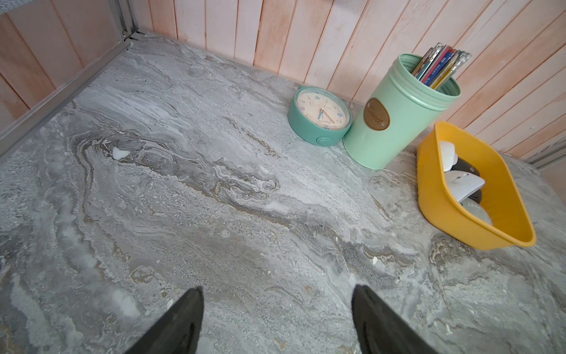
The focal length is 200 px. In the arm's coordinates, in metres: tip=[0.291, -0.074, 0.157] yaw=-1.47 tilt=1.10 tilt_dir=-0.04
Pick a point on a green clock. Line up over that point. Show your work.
Green clock: at (319, 116)
Going straight down, the gripper lands at: (242, 313)
Offset right in the image ~ 0.107 m
Offset up in the image ~ 0.289 m
Image right, in the arm's axes = (cos(yaw), sin(yaw)) = (cos(-1.47), sin(-1.47)) = (0.101, -0.995)
Image up, in the arm's axes = (-sin(yaw), cos(yaw)) = (0.995, 0.101)
Move = offset right * image right + offset up * image up = 0.107 * (0.101, -0.995) + 0.289 * (0.995, 0.101) = (0.298, -0.077) m
Target = tip + move = (0.291, -0.074) + (0.298, -0.077) = (0.589, -0.151) m
Distance to move = sqrt(0.298**2 + (-0.077)**2) = 0.308 m
Lined up already (within 0.02 m)? 0.308 >= 0.02, so no
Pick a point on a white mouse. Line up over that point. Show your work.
White mouse: at (462, 182)
Going straight down, the gripper lands at: (242, 313)
Offset right in the image ~ 0.352 m
Offset up in the image ~ 0.180 m
Image right, in the arm's axes = (cos(yaw), sin(yaw)) = (cos(-1.47), sin(-1.47)) = (0.101, -0.995)
Image up, in the arm's axes = (-sin(yaw), cos(yaw)) = (0.995, 0.101)
Move = offset right * image right + offset up * image up = 0.352 * (0.101, -0.995) + 0.180 * (0.995, 0.101) = (0.215, -0.332) m
Target = tip + move = (0.291, -0.074) + (0.215, -0.332) = (0.506, -0.406) m
Distance to move = sqrt(0.215**2 + (-0.332)**2) = 0.396 m
Lined up already (within 0.02 m)? 0.396 >= 0.02, so no
